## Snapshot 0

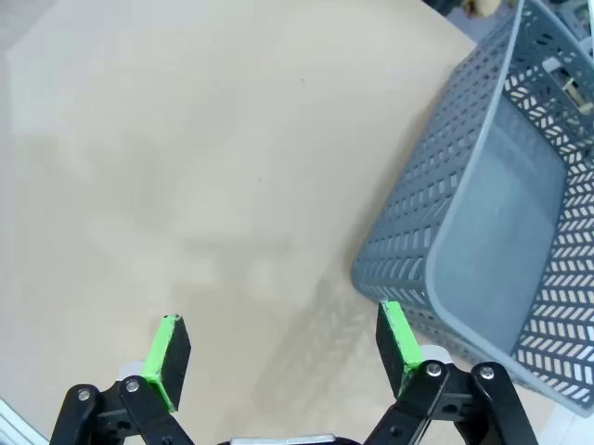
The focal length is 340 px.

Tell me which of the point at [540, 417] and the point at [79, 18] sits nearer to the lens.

the point at [79, 18]

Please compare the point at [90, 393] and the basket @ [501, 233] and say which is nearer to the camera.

the point at [90, 393]

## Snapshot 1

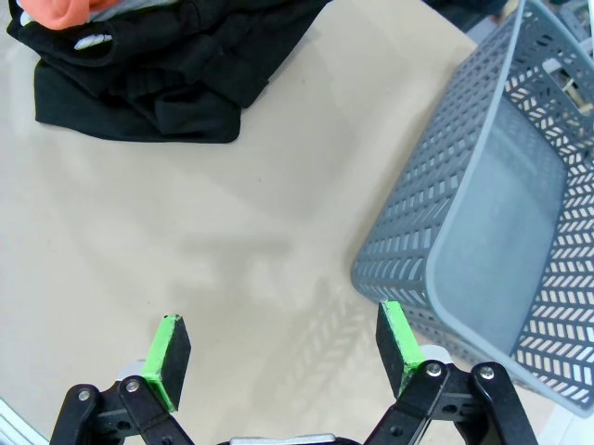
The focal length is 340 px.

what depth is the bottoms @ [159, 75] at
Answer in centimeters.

about 19.8 cm

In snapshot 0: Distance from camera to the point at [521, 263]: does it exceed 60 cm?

nope

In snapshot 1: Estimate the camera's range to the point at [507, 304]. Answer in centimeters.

about 28.5 cm

